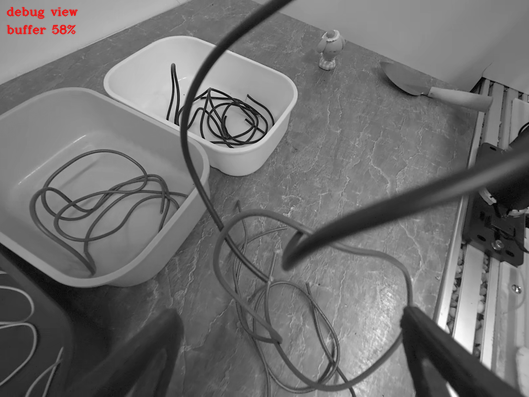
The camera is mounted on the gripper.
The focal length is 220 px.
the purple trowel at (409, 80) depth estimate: 0.425 m.
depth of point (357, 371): 0.210 m.
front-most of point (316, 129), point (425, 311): Point (425, 311).
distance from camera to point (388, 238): 0.273 m.
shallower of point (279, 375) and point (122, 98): Point (279, 375).
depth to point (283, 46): 0.489 m.
